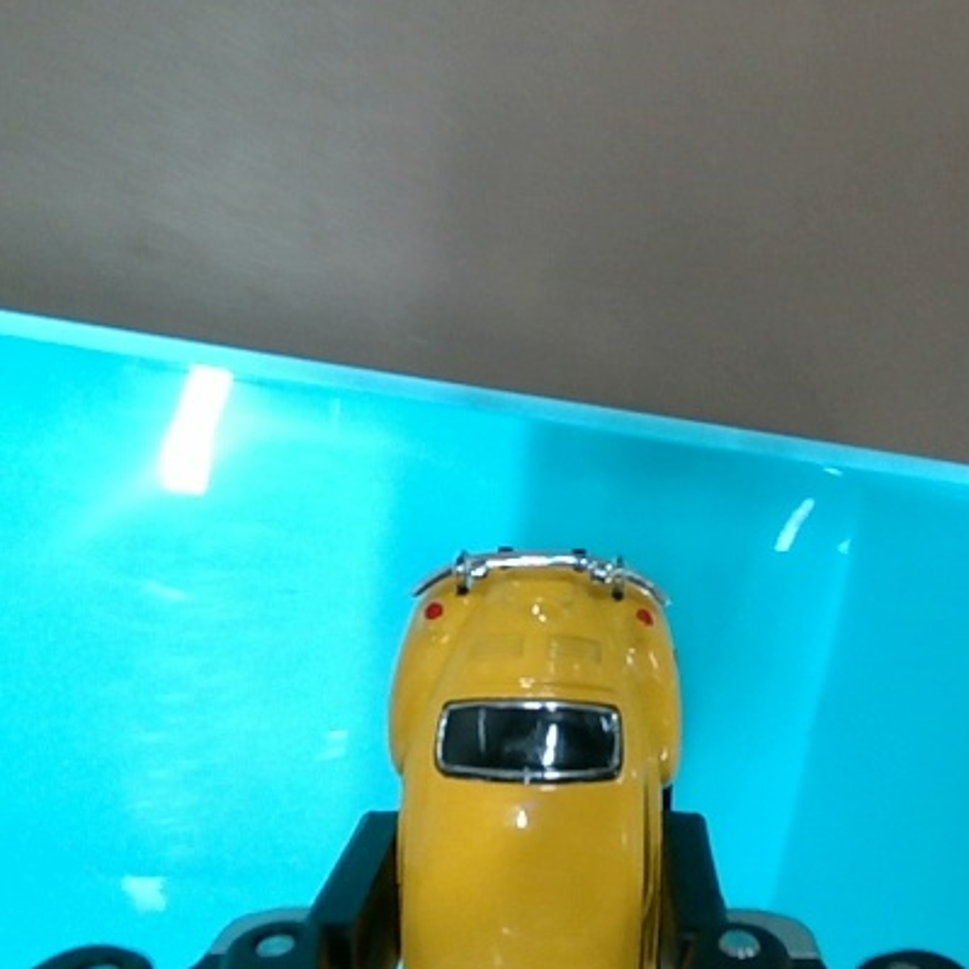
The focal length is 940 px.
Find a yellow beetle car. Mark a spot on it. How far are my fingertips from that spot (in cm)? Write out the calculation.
Where the fingertips would meet: at (531, 866), depth ~ 16.4 cm
Yellow beetle car: at (537, 683), depth ~ 13.4 cm
Ahead = object depth - fingertip depth = 13.4 - 16.4 = -3.0 cm
Right of the fingertips ~ 0.3 cm
Down from the fingertips ~ -3.8 cm
Total distance = sqrt(ahead**2 + right**2 + down**2) = sqrt((-3.0)**2 + 0.3**2 + (-3.8)**2) = 4.9 cm
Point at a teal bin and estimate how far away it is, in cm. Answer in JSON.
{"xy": [122, 562], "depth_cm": 26.1}
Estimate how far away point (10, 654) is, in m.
0.26
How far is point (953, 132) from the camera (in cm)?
27.8
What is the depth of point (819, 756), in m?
0.30
